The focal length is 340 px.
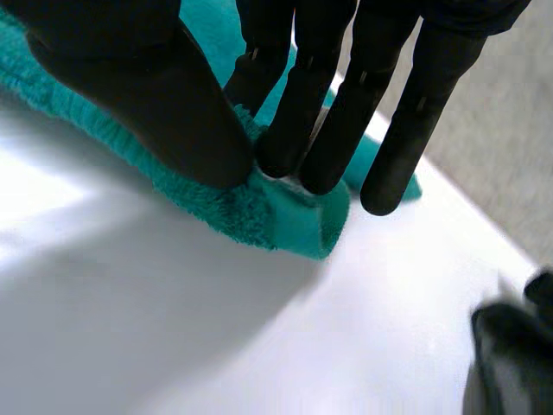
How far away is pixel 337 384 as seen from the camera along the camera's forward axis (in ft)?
0.491

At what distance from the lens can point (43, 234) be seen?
0.402 feet

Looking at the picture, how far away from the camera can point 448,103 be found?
18.15 inches

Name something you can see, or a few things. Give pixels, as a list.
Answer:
- towel (284, 215)

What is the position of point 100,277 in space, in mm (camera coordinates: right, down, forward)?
(-64, 27, 125)

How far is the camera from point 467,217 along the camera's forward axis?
419 millimetres

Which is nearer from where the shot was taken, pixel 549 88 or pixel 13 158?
pixel 13 158

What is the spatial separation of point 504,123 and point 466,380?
0.363m

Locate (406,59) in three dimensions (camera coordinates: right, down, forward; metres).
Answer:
(0.186, -0.204, 0.474)

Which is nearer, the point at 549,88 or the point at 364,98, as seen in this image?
the point at 364,98

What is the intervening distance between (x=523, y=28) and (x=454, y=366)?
0.408 m

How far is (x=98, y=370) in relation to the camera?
107mm

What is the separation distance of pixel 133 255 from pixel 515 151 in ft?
1.590

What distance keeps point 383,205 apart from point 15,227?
13.1 centimetres

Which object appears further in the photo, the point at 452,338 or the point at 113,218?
the point at 452,338

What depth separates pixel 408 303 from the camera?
0.218 m

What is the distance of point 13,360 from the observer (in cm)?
9.8

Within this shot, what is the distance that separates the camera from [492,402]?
18.4 centimetres
